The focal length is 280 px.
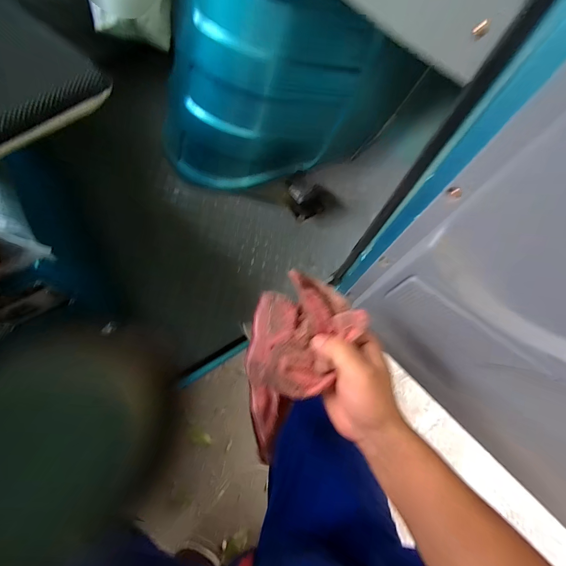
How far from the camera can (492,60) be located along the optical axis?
0.706 ft

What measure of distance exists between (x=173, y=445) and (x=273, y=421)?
0.537 m

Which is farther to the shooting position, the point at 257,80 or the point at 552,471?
the point at 257,80

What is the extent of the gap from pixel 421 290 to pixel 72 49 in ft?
3.345

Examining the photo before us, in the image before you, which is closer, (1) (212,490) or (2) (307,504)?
(2) (307,504)

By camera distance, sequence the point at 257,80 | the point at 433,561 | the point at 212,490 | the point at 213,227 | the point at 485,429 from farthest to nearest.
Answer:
the point at 212,490
the point at 213,227
the point at 257,80
the point at 485,429
the point at 433,561

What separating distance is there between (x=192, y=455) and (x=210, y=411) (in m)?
0.112

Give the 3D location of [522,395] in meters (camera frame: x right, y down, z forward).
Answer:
(0.285, 0.133, 0.359)

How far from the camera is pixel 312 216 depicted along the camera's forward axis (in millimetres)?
686

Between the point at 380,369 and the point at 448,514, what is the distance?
0.448ft

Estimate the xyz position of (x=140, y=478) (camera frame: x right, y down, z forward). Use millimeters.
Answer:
(-357, 480, 690)

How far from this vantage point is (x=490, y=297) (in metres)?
0.297

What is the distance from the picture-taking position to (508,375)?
352mm

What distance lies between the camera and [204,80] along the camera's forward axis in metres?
0.504

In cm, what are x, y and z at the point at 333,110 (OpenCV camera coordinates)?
(11.3, -40.0, 62.2)

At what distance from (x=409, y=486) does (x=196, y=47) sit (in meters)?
0.709

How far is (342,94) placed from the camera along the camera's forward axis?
59.3 cm

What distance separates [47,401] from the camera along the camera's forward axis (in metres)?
0.439

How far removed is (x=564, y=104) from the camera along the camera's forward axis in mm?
181

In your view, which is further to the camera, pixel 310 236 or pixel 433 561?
pixel 310 236

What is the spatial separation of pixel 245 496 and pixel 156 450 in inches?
10.07

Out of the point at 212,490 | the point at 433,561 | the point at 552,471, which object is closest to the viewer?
the point at 433,561

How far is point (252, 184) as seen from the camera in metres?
0.674
